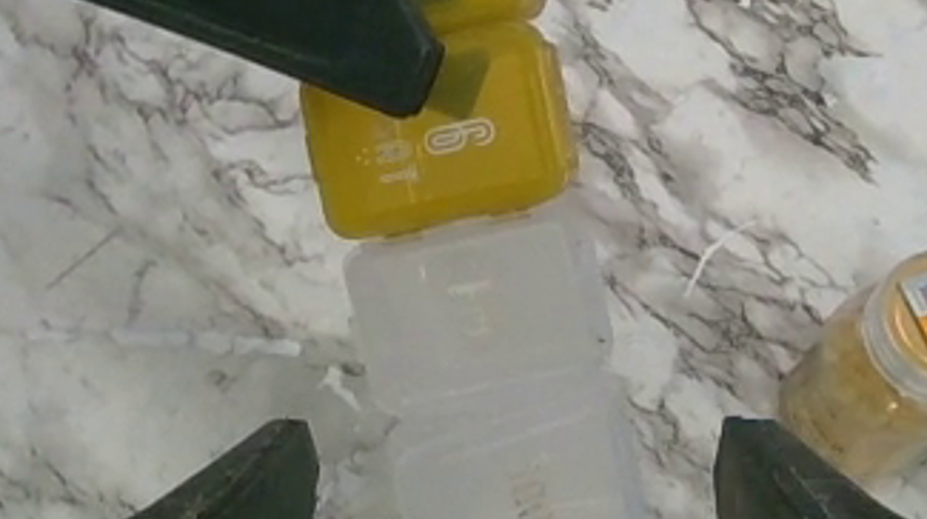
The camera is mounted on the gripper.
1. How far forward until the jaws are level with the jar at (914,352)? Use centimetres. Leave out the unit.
9.3
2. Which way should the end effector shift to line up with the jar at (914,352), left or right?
right
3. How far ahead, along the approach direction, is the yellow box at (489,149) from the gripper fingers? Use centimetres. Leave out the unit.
4.9
